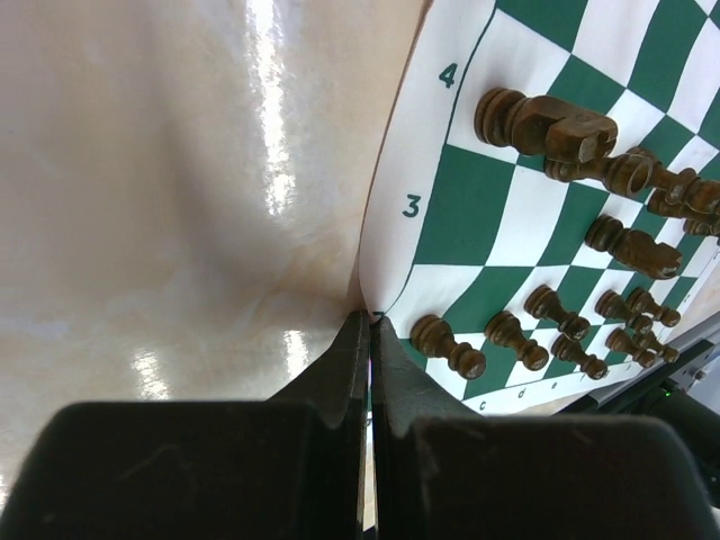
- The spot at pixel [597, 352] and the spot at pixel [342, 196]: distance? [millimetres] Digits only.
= 239
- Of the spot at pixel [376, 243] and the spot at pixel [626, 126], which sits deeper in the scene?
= spot at pixel [626, 126]
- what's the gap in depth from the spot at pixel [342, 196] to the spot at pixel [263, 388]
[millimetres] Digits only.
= 21
